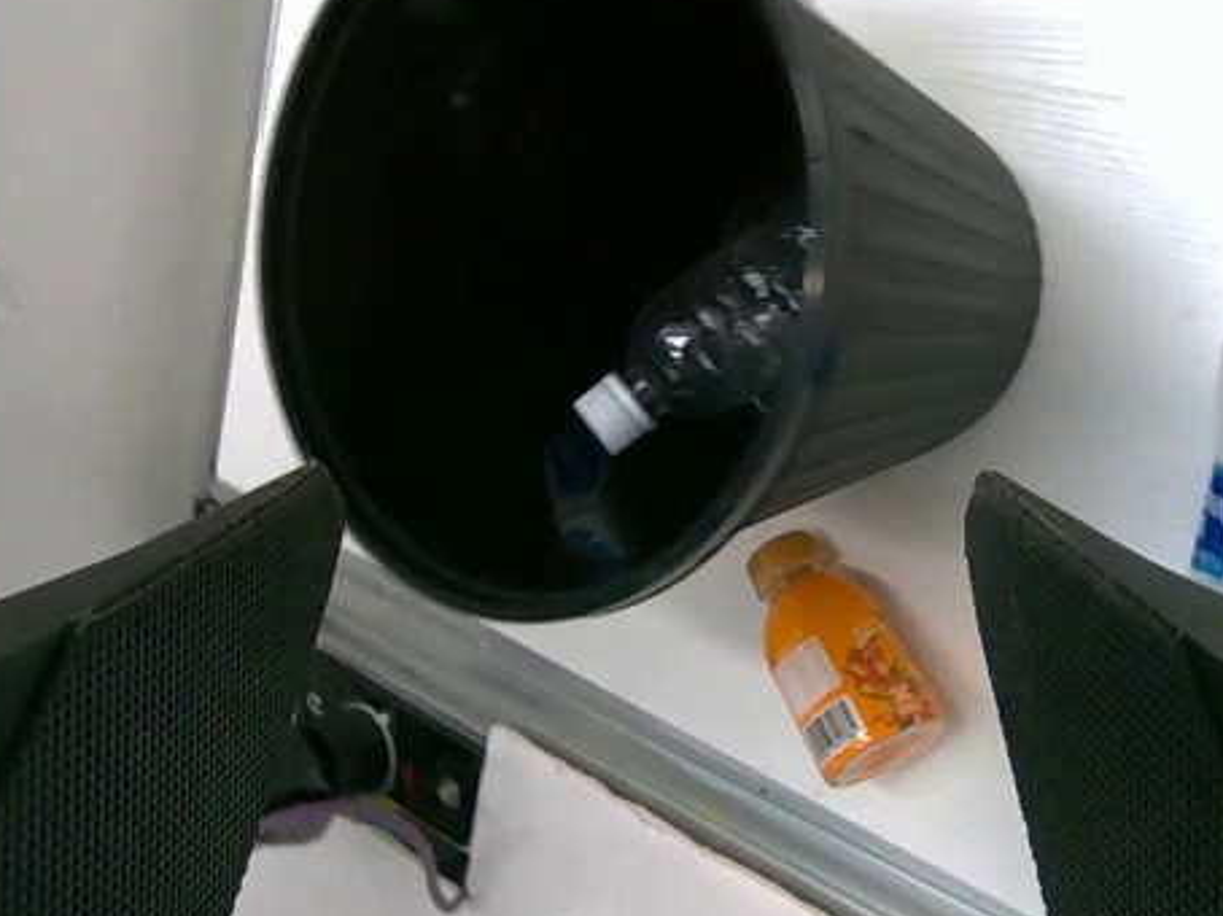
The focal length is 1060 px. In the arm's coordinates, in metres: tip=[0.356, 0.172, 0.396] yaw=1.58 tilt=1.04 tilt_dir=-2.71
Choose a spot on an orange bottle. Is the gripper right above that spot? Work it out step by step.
Orange bottle: at (860, 699)
Spot straight below the gripper: (1180, 417)
Gap right in the image ≈ -0.123 m
Gap up in the image ≈ -0.129 m
Image right, in the arm's axes = (cos(yaw), sin(yaw)) = (cos(1.58), sin(1.58)) = (-0.009, 1.000)
Image up, in the arm's axes = (-sin(yaw), cos(yaw)) = (-1.000, -0.009)
Move = gap right * image right + gap up * image up = -0.123 * (-0.009, 1.000) + (-0.129) * (-1.000, -0.009) = (0.130, -0.122) m
Goal = tip + move = (0.356, 0.172) + (0.130, -0.122) = (0.486, 0.050) m
Length of the move = sqrt(0.130^2 + (-0.122)^2) = 0.178 m
Lined up (within 0.02 m)? 0.178 >= 0.02, so no
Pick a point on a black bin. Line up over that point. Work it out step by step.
Black bin: at (561, 76)
Spot straight below the gripper: (1180, 417)
Gap right in the image ≈ -0.206 m
Gap up in the image ≈ 0.142 m
Image right, in the arm's axes = (cos(yaw), sin(yaw)) = (cos(1.58), sin(1.58)) = (-0.009, 1.000)
Image up, in the arm's axes = (-sin(yaw), cos(yaw)) = (-1.000, -0.009)
Move = gap right * image right + gap up * image up = -0.206 * (-0.009, 1.000) + 0.142 * (-1.000, -0.009) = (-0.140, -0.207) m
Goal = tip + move = (0.356, 0.172) + (-0.140, -0.207) = (0.216, -0.035) m
Length of the move = sqrt((-0.140)^2 + (-0.207)^2) = 0.250 m
Already lined up (within 0.02 m)? 0.250 >= 0.02, so no
